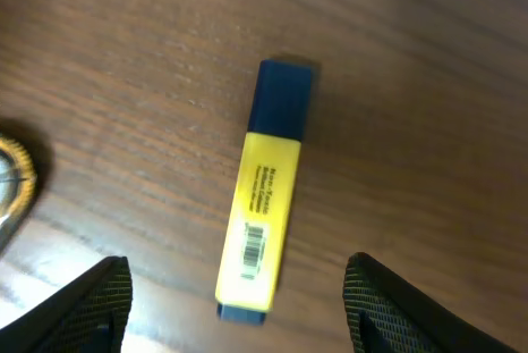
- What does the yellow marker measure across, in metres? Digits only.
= 0.024
